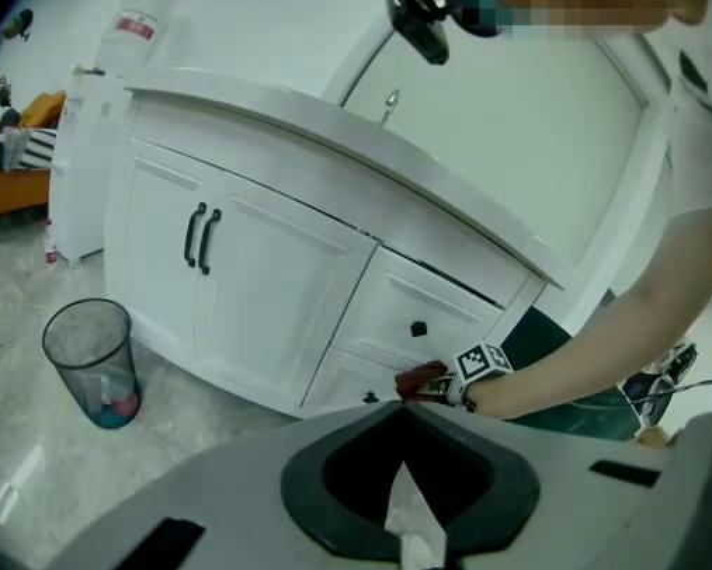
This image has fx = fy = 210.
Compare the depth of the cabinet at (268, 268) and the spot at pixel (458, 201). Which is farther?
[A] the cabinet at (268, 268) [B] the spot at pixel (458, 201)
A
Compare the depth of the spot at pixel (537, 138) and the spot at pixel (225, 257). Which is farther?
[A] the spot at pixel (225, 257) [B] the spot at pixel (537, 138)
B
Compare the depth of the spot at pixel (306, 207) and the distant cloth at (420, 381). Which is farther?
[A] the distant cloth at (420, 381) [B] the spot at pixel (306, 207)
A
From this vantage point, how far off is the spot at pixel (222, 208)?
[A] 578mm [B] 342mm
B
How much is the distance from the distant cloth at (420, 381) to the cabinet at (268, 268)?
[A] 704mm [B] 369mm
B
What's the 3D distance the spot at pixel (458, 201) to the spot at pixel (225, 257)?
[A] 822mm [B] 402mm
B
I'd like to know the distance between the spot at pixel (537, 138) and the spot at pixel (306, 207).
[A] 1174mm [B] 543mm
A
